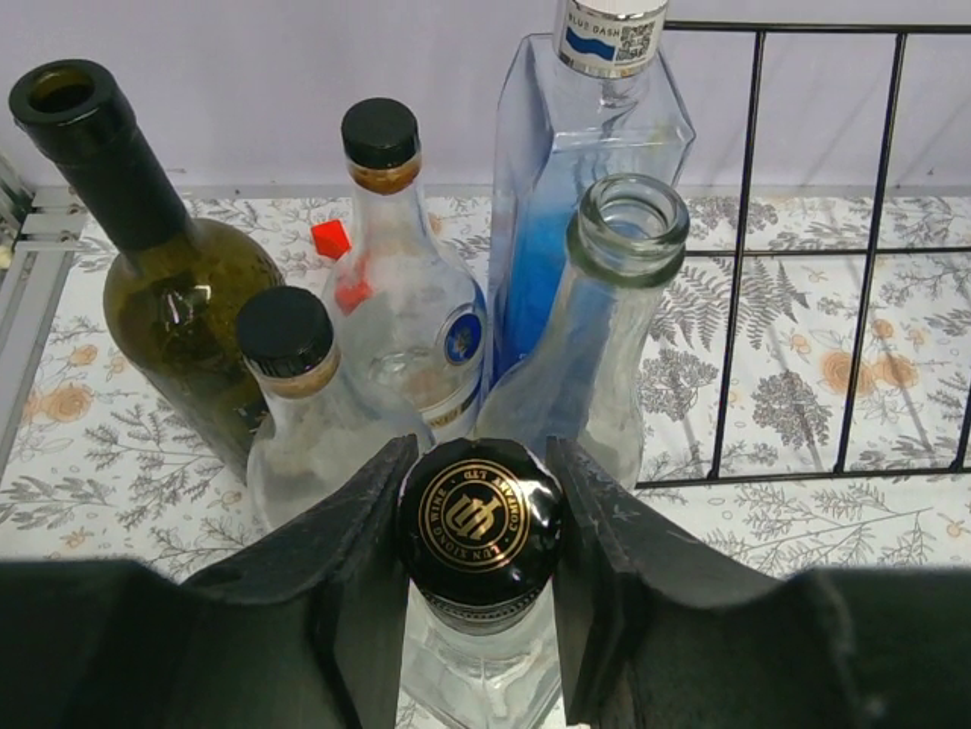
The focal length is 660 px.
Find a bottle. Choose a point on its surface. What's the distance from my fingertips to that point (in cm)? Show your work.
Where the fingertips would meet: at (491, 454), depth ≈ 14.9 cm
Bottle: at (481, 497), depth ≈ 11.2 cm
Forward = object depth - fingertip depth = 11.2 - 14.9 = -3.7 cm
Right of the fingertips ≈ -0.1 cm
Down from the fingertips ≈ 0.3 cm
Straight-line distance = √(forward² + right² + down²) = √((-3.7)² + (-0.1)² + 0.3²) = 3.7 cm
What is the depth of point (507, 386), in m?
0.265
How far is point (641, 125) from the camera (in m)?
0.217
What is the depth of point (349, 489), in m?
0.107
